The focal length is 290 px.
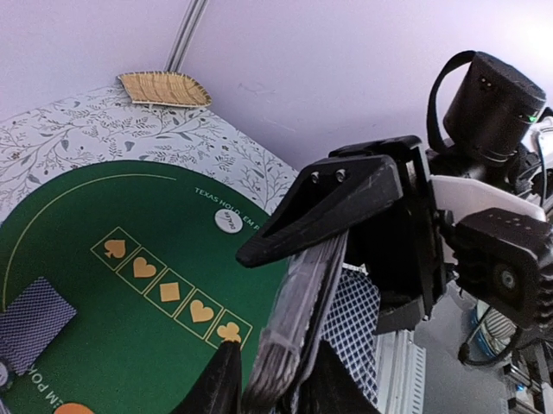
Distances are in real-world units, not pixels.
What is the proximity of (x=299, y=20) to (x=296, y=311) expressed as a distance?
2.199 feet

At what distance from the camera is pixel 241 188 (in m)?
0.547

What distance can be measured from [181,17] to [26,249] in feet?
2.101

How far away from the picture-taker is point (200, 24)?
0.658 meters

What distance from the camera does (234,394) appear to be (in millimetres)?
78

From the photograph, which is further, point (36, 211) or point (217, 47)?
point (217, 47)

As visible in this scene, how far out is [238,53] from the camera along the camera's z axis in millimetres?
666

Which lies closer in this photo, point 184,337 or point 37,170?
point 184,337

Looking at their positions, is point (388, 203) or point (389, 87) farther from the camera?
point (389, 87)

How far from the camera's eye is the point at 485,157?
158 millimetres

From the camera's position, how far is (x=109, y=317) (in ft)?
0.899

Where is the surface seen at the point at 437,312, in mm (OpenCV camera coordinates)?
(377, 253, 575)

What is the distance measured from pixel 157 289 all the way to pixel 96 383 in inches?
5.49

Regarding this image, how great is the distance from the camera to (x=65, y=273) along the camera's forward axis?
0.277 meters

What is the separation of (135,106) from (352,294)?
60.7 centimetres

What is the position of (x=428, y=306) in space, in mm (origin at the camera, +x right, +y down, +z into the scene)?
(85, 57, 141)

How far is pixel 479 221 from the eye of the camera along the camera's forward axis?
0.309ft

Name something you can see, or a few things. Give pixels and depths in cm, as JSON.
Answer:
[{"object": "deck", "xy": [289, 332], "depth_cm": 7.2}, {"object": "card", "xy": [34, 323], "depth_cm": 21.6}]
